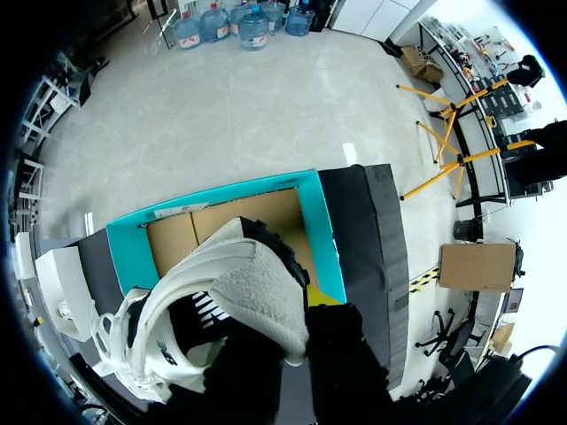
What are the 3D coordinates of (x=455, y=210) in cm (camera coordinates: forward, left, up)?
(157.6, -183.9, 9.2)

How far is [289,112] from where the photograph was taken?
1229 mm

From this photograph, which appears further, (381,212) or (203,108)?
(203,108)

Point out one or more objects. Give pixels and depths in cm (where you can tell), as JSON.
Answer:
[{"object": "white lace-up sneaker", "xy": [205, 320]}, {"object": "open teal cardboard shoebox", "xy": [314, 222], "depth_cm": 35.6}]

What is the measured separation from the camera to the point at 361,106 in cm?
136.6

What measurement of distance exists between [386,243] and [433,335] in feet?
7.43

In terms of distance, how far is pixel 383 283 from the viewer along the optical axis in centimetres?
48.0

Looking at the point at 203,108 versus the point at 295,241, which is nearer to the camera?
the point at 295,241

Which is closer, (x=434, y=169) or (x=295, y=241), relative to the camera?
(x=295, y=241)

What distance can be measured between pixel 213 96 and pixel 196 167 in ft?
2.00

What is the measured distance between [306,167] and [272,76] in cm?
87.8

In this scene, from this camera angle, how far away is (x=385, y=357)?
0.49m

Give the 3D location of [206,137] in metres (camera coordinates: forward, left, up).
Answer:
(1.101, 0.627, 0.561)

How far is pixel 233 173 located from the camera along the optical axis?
3.745 feet

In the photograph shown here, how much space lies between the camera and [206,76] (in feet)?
3.60

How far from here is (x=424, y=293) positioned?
1450mm

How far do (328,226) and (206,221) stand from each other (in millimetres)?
271

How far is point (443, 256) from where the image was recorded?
146.2 centimetres
